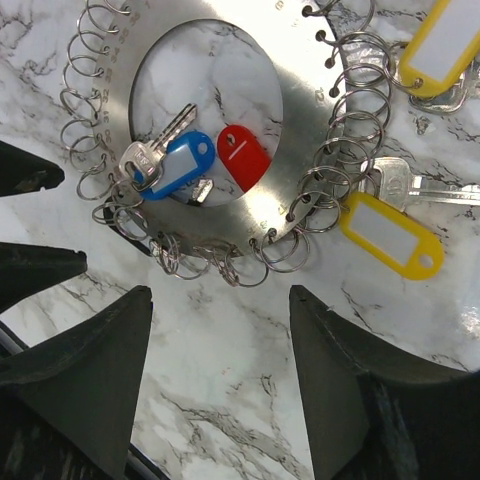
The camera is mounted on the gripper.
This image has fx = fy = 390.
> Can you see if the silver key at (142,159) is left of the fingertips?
yes
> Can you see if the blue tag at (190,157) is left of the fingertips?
yes
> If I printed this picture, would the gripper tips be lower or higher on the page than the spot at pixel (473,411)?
higher
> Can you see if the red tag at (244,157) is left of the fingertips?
no
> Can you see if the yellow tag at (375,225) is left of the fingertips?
no
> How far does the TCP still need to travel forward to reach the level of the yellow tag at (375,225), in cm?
3.0
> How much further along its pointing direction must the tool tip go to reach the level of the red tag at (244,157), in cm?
6.9
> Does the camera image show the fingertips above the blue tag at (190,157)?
no
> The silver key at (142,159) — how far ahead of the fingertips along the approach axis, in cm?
8.7
